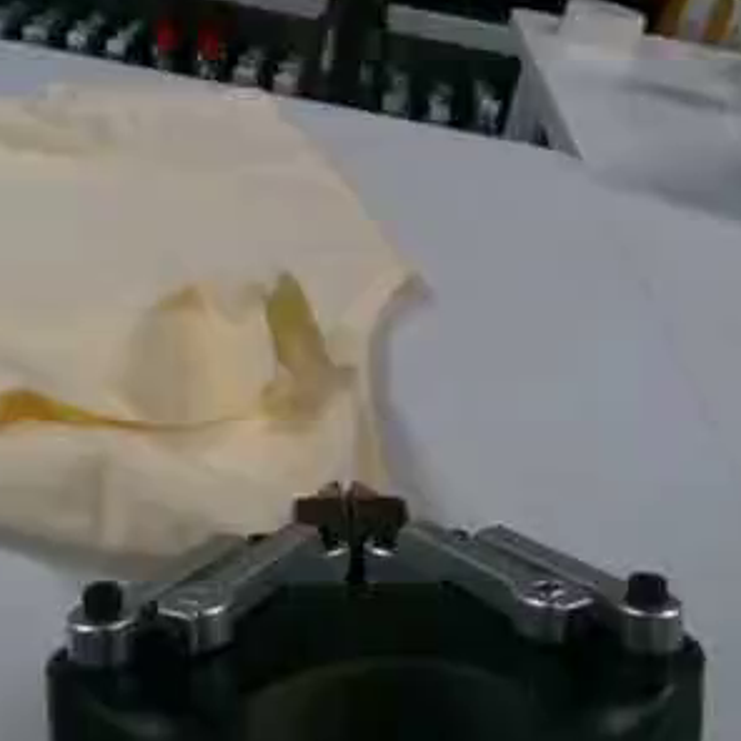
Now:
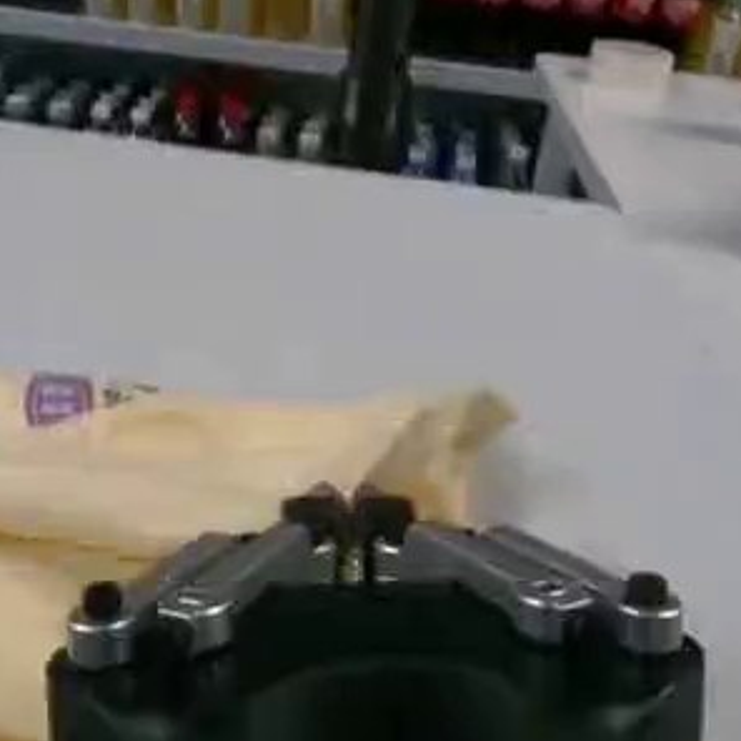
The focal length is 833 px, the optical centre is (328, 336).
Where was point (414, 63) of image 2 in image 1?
[393, 11]
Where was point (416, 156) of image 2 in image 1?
[391, 104]
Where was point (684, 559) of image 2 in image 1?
[610, 462]
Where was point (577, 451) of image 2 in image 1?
[522, 368]
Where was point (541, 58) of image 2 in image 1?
[518, 14]
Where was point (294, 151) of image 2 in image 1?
[271, 88]
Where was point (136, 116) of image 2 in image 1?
[111, 46]
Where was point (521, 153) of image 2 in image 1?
[492, 107]
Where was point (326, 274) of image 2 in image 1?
[298, 199]
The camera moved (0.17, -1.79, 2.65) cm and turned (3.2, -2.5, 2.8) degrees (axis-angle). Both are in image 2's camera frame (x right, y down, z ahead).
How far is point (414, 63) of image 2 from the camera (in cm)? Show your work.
Match in image 1: (393, 11)
Lens distortion: small
Without the rotation = (393, 11) rotated by (-3.2, 2.5, -2.8) degrees = (413, 59)
Parallax in y = 59 - 63 = -4 px, too small to triangulate
Depth by eye ~ 125.6 cm
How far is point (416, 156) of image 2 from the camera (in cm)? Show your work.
Match in image 1: (391, 104)
Lens distortion: small
Without the rotation = (391, 104) rotated by (-3.2, 2.5, -2.8) degrees = (416, 149)
Parallax in y = 149 - 156 = -7 px, too small to triangulate
Depth by eye ~ 137.8 cm
